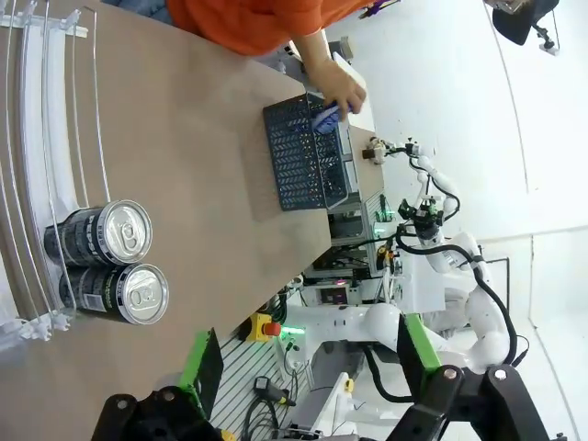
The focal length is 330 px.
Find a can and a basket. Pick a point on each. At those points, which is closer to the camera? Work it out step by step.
Can: pixel (130, 294), depth ≈ 25.6 cm
Basket: pixel (309, 172), depth ≈ 81.8 cm
Comparison: 25.6 < 81.8
Answer: can
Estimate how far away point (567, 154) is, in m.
3.017
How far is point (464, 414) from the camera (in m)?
0.089
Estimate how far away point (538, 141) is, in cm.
316.9
